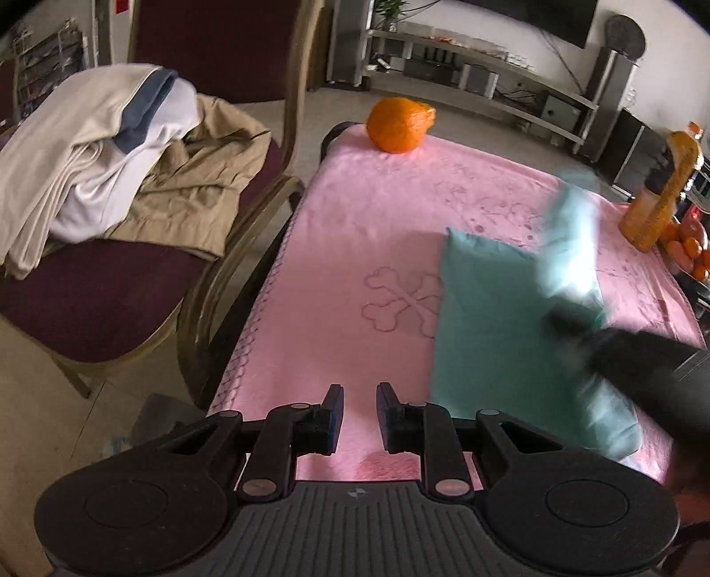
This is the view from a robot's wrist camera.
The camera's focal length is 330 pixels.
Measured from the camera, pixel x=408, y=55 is 172.9 centimeters away.
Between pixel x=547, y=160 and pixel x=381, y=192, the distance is 195.3 centimeters.
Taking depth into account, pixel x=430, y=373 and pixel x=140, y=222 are 27.3 centimeters apart.
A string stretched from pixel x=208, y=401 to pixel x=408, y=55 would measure 240.6 centimeters.
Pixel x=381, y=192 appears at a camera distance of 40.6 centimeters.
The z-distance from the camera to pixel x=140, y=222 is 22.9 centimeters.
